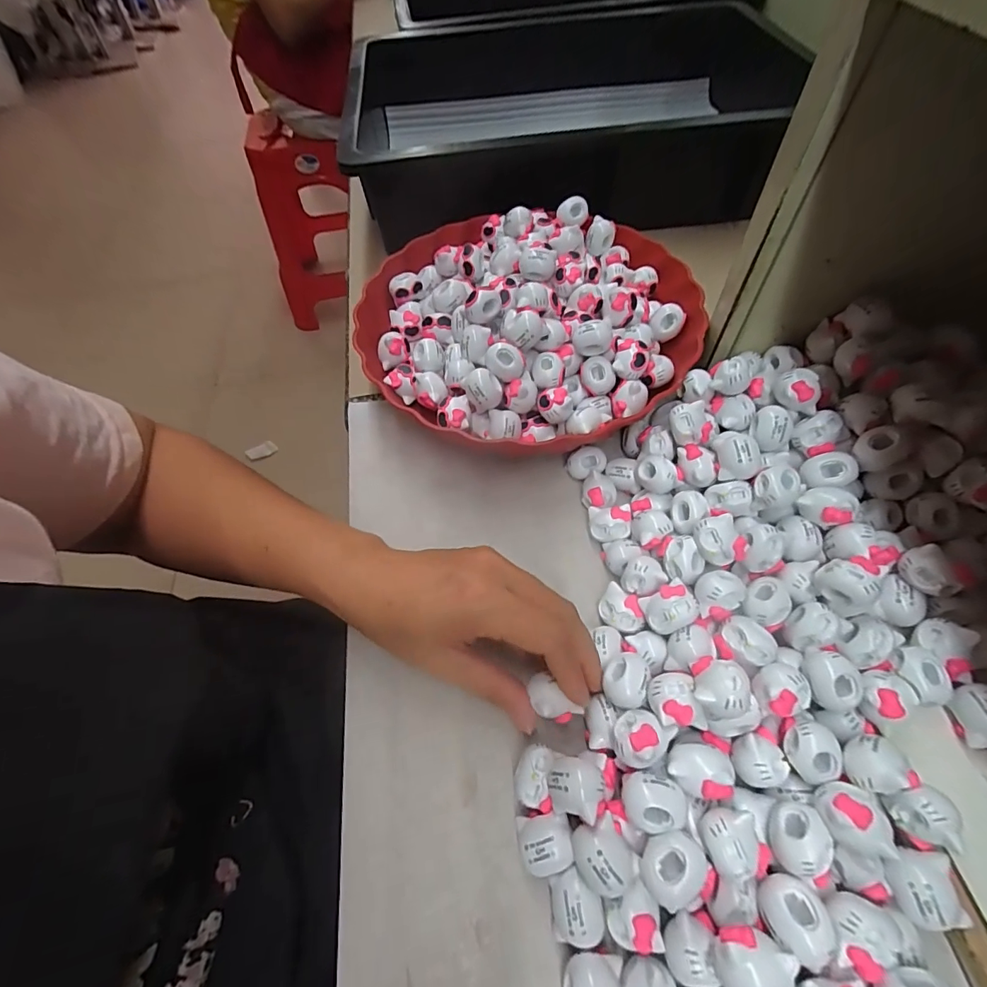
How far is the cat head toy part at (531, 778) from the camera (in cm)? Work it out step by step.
Edges: (535, 744), (531, 811)
Physical size ≈ 3.1 cm
Apparent size = √((535 − 531)² + (811 − 744)²) = 67 px
Focal length ≈ 470 px
Depth = focal length × physical size / apparent size = 470 × 3.1 / 67 = 21.7 cm
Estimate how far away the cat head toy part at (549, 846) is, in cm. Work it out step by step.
Edges: (547, 813), (547, 878)
Physical size ≈ 2.8 cm
Apparent size = 878 − 813 = 65 px
Depth = focal length × physical size / apparent size = 470 × 2.8 / 65 = 20.2 cm
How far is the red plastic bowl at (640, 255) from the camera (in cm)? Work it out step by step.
Edges: (352, 321), (703, 346)
Physical size ≈ 26.0 cm
Apparent size = √((703 − 352)² + (346 − 321)²) = 352 px
Depth = focal length × physical size / apparent size = 470 × 26.0 / 352 = 34.7 cm
